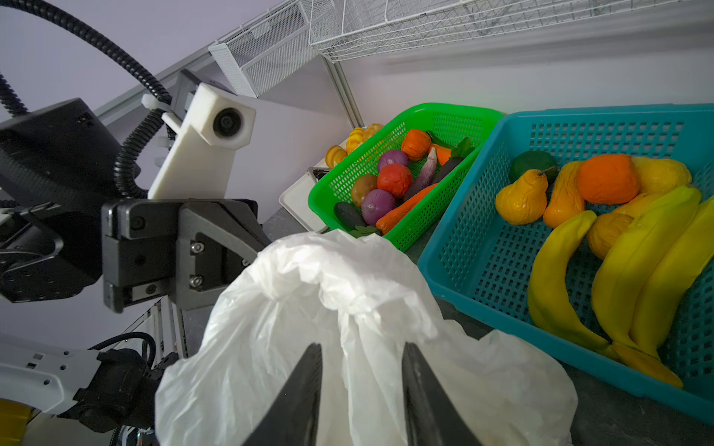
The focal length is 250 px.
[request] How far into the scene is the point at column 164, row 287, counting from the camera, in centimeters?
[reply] Roughly 17.1 centimeters.
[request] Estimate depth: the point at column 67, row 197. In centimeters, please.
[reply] Roughly 17.6 centimeters.
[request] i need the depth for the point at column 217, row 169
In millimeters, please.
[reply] Roughly 186 millimeters.
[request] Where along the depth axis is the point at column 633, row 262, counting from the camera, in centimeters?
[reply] Roughly 26.2 centimeters.
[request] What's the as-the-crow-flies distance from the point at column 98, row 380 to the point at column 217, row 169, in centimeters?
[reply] Roughly 39.6 centimeters.
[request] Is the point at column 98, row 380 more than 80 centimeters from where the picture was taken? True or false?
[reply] False.
